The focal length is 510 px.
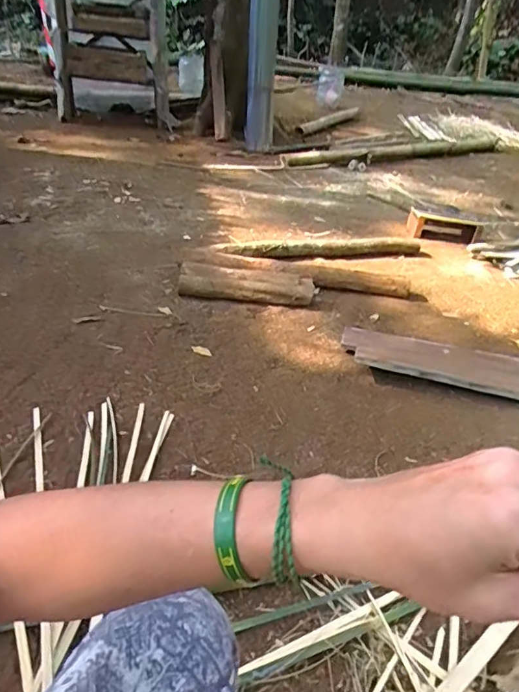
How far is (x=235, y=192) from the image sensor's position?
282.3 centimetres

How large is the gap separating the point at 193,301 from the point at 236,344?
31.2 cm

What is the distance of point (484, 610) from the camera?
0.228 metres

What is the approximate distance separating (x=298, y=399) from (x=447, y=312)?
854 mm

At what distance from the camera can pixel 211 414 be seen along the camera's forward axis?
1311mm

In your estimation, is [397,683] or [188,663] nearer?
[188,663]

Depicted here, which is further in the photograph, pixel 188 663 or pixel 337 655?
pixel 337 655

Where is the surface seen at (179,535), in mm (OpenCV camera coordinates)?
(-43, 102, 275)

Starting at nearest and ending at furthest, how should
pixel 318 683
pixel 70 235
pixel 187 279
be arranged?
pixel 318 683 < pixel 187 279 < pixel 70 235

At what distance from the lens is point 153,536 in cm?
27.8

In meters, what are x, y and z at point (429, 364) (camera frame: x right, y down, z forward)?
(0.492, 0.054, 1.469)

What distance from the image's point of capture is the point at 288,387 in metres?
1.429

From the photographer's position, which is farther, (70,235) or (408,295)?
(70,235)

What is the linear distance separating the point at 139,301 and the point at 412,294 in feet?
3.402

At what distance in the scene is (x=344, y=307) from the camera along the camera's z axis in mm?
1866

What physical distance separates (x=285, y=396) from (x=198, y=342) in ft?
1.152

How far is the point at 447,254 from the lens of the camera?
239.5cm

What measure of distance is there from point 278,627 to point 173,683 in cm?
53.2

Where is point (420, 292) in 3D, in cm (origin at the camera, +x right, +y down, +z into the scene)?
(63.5, -21.3, 200.6)

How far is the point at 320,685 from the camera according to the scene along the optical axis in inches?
30.66

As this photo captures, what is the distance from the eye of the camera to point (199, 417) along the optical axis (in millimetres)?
1298

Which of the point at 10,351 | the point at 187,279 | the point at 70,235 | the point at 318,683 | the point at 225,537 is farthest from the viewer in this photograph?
the point at 70,235

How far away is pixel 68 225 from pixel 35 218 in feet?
0.708
